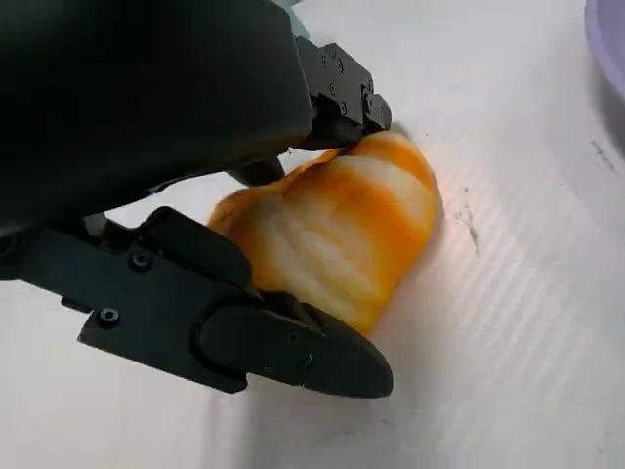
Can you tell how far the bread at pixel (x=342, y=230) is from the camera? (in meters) 0.121 meters, roughly.
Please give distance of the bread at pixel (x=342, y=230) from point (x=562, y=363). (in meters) About 0.071 meters apart.
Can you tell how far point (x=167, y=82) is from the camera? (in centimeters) 6.3 centimeters or so.
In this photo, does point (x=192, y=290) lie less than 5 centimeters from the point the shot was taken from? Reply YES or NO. NO.
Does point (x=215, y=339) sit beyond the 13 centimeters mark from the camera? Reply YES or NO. NO.
